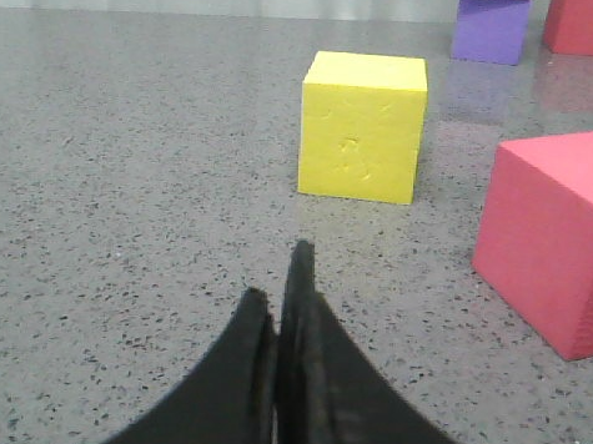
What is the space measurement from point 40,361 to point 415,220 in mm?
180

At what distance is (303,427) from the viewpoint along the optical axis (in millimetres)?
83

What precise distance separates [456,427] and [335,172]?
15.3 cm

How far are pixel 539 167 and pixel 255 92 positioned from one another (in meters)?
0.287

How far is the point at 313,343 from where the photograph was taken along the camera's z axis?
0.318ft

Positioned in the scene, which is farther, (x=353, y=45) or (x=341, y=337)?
(x=353, y=45)

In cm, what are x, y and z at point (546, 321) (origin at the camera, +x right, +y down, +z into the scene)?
(9.1, 3.6, 22.7)

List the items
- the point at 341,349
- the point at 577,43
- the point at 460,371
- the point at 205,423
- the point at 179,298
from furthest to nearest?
1. the point at 577,43
2. the point at 179,298
3. the point at 460,371
4. the point at 341,349
5. the point at 205,423

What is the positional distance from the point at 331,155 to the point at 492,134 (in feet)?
0.501

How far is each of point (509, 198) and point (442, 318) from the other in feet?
0.173

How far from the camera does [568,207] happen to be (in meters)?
0.209

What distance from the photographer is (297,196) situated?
32.2cm

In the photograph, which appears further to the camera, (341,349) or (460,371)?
(460,371)

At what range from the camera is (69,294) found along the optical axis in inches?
9.60

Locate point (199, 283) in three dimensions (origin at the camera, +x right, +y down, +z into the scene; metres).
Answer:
(-0.040, 0.025, 0.252)

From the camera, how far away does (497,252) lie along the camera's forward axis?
0.819 feet

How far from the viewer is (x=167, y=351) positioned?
0.218 meters

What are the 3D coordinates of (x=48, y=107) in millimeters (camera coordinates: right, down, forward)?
(-173, -80, 425)

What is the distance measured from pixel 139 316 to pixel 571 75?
45.7 cm

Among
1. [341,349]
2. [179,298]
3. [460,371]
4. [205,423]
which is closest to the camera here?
[205,423]

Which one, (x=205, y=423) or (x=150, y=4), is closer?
(x=205, y=423)

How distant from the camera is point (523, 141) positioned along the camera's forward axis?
9.50 inches

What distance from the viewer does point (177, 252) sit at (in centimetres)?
27.2
